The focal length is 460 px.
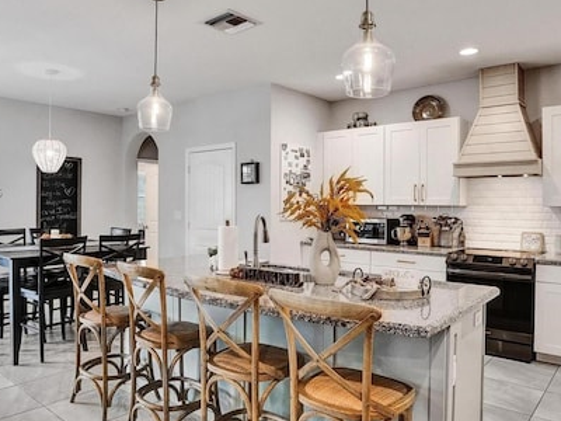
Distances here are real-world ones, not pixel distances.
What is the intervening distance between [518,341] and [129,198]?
18.4 ft

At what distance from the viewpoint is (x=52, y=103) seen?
20.3ft

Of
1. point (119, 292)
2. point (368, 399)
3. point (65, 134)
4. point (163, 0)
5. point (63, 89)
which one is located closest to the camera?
point (368, 399)

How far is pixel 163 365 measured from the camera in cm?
250

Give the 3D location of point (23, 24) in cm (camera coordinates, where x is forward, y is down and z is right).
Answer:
(339, -140, -194)

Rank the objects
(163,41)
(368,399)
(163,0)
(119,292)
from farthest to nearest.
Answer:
(119,292)
(163,41)
(163,0)
(368,399)

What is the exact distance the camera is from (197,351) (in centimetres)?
305

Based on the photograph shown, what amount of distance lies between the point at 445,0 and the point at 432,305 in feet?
6.73

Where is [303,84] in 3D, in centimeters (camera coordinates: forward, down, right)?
(521, -143, 26)

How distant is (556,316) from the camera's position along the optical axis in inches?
156

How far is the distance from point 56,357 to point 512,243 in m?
4.45

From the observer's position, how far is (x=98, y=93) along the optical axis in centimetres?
564

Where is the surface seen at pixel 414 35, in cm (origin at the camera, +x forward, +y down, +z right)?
(365, -139, 106)

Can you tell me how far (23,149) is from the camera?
6.03m

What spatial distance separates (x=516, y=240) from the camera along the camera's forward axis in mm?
4688

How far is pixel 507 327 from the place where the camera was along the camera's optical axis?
4.15m

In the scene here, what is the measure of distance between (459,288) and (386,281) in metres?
0.45

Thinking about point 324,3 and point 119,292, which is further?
point 119,292

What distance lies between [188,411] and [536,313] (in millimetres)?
3052

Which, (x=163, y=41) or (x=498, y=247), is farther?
(x=498, y=247)

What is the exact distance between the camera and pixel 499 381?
367 centimetres

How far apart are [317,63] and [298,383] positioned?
3295mm
